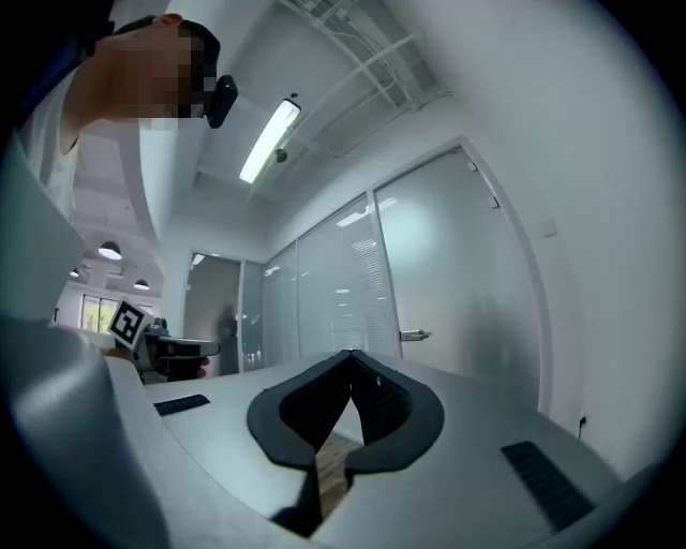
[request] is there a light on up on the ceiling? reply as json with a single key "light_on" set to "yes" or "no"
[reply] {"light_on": "yes"}
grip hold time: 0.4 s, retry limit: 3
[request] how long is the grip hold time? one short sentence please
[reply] the grip hold time is 0.4 s.
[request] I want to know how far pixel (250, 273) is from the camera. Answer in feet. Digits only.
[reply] 8.4
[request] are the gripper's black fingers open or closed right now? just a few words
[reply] closed, tips touching
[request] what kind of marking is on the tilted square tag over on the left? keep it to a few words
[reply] black and white fiducial-style pattern
